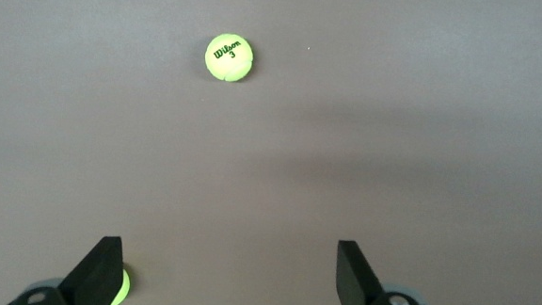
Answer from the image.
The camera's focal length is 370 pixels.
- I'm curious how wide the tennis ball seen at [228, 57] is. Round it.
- 7 cm.
